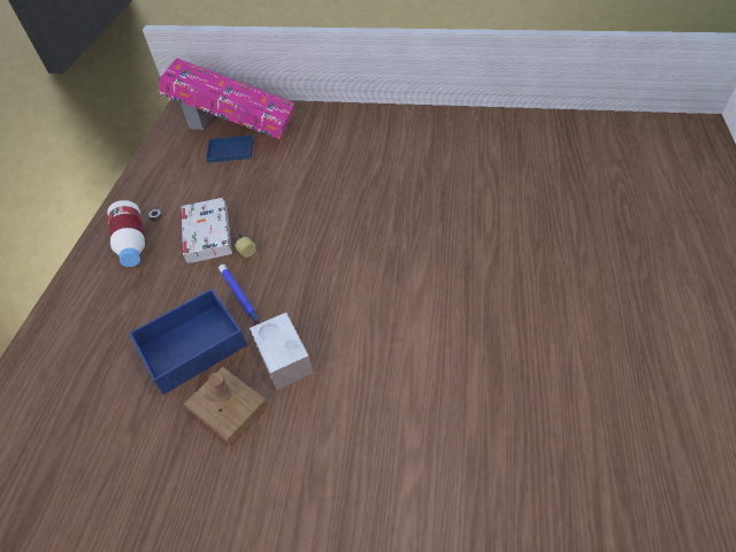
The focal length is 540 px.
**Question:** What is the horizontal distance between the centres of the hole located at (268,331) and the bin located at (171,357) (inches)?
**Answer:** 4.8 in.

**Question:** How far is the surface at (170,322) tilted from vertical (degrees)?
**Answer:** 1°.

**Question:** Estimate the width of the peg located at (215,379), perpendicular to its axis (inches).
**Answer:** 0.8 in.

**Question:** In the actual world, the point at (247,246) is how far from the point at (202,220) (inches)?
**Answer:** 4.3 in.

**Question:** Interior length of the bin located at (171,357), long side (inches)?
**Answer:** 4.8 in.

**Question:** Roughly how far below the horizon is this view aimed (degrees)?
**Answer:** 50°.

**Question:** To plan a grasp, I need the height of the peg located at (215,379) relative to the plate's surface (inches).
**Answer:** 1.7 in.

